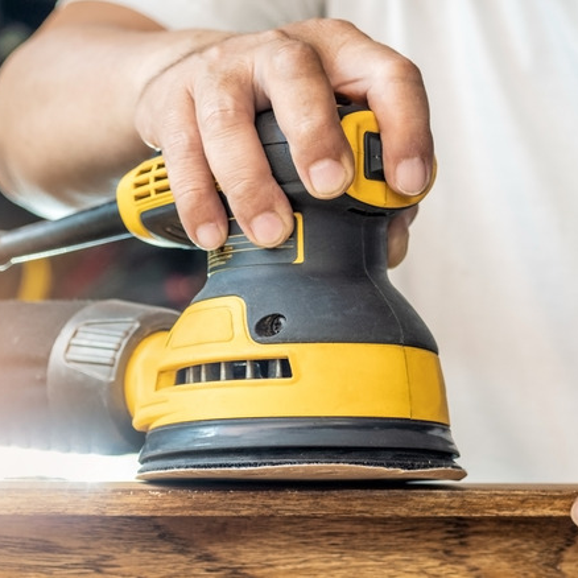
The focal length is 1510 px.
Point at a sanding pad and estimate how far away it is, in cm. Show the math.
Location: (300, 449)
Endpoints: (139, 454), (455, 449)
Size in pixels = sqrt((455 - 139)^2 + (454 - 449)^2) = 316 px
Actual size ≈ 12.1 cm
Depth = focal length * actual size / size in pixels = 1510 * 12.1 / 316 = 57.8 cm
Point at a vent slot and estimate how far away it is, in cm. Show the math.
Location: (234, 371)
Endpoints: (174, 376), (290, 367)
Size in pixels = sqrt((290 - 174)^2 + (376 - 367)^2) = 116 px
Actual size ≈ 4.6 cm
Depth = focal length * actual size / size in pixels = 1510 * 4.6 / 116 = 59.9 cm
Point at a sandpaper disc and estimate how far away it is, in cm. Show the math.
Location: (306, 474)
Endpoints: (137, 477), (465, 474)
Size in pixels = sqrt((465 - 137)^2 + (477 - 474)^2) = 328 px
Actual size ≈ 12.4 cm
Depth = focal length * actual size / size in pixels = 1510 * 12.4 / 328 = 57.1 cm
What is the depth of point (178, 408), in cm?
60.4
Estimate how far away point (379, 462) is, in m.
0.578
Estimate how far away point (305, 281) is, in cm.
59.9
